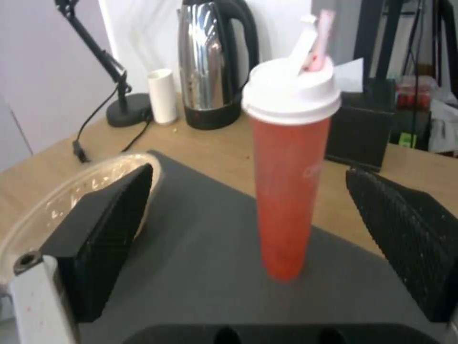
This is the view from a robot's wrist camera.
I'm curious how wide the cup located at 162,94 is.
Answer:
6.7 centimeters.
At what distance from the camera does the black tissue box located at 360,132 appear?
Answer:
40.8 centimeters.
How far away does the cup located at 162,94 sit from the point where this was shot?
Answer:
59.9 centimeters.
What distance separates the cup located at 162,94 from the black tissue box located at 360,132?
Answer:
45.7 centimeters.
